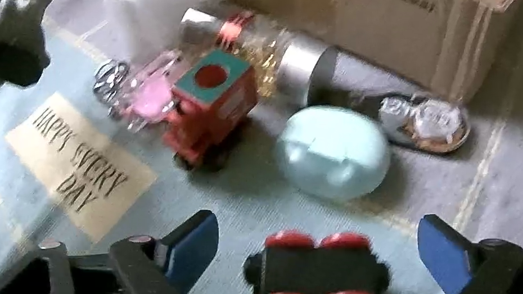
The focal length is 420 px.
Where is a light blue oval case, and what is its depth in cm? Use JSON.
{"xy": [332, 152], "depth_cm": 20.7}
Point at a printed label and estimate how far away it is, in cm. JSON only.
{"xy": [88, 175], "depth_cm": 21.8}
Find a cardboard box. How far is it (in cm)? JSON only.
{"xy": [434, 20], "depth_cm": 21.8}
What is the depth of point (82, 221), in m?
0.201
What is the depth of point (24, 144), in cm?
23.0
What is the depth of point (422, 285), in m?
0.186
